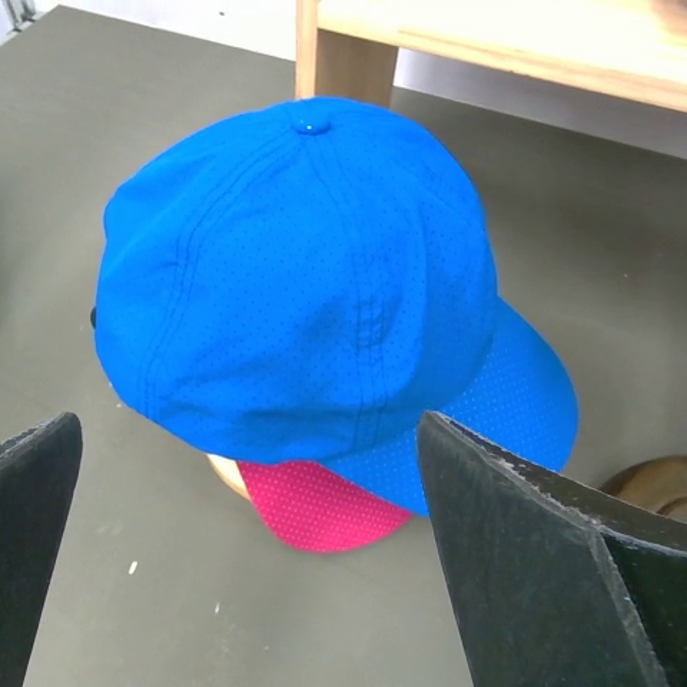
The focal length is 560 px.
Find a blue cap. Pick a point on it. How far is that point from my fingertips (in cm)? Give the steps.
Where the fingertips would meet: pixel (247, 424), depth ≈ 14.9 cm
Blue cap: pixel (305, 272), depth ≈ 21.0 cm
Forward = object depth − fingertip depth = 21.0 − 14.9 = 6.1 cm
Right of the fingertips ≈ 2.0 cm
Down from the fingertips ≈ -4.8 cm
Total distance = √(forward² + right² + down²) = √(6.1² + 2.0² + (-4.8)²) = 8.0 cm
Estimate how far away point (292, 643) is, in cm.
33.8
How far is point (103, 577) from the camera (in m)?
0.364
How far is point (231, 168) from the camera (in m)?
0.224
